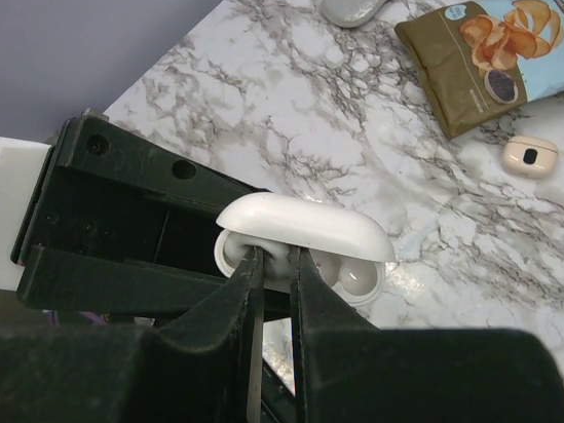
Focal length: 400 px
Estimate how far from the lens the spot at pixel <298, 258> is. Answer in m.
Roughly 0.134 m from the viewpoint.
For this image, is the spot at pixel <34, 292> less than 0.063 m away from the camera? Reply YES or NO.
NO
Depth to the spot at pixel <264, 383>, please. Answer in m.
Estimated at 0.450 m.
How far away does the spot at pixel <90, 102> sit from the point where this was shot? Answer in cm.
It's about 68.5 cm away.
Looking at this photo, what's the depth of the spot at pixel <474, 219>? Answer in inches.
It's 17.4 in away.
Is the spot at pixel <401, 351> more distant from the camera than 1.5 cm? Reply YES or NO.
YES
